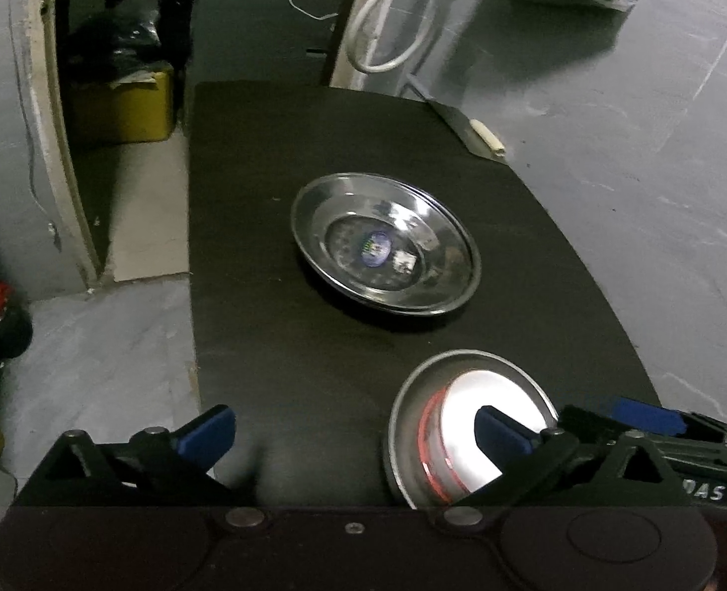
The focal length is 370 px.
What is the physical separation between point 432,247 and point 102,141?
172.3 cm

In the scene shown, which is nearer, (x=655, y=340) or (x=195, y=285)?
(x=195, y=285)

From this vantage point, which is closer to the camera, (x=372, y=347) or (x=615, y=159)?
(x=372, y=347)

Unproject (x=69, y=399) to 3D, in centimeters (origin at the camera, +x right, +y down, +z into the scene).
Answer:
(-81.2, 27.4, 76.4)

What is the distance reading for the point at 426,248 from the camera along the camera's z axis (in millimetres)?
336

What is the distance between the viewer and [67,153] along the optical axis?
0.657 meters

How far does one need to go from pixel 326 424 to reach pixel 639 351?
41.0cm

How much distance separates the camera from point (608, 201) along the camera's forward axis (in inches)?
16.04

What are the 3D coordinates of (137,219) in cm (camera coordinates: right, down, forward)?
(-82.6, -29.3, 117.9)

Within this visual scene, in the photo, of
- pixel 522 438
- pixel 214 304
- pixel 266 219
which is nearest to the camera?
pixel 522 438

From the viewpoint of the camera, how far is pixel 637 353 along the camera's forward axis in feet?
1.260

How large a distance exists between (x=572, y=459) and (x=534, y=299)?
319mm

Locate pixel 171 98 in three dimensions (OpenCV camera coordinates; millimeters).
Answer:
(-835, -884, 1323)

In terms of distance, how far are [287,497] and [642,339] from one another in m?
0.447

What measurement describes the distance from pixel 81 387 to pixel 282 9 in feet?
4.014

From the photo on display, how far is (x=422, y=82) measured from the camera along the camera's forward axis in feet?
2.401

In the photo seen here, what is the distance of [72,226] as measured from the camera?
0.783 meters

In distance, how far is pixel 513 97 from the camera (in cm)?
52.2

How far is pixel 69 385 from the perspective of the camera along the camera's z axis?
2.583ft

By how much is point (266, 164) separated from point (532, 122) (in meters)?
0.411

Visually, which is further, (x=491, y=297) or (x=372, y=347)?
(x=491, y=297)

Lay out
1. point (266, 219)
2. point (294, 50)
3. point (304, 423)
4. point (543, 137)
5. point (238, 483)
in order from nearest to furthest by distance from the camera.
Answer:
point (238, 483) < point (304, 423) < point (266, 219) < point (543, 137) < point (294, 50)

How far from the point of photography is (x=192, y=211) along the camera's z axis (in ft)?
0.995
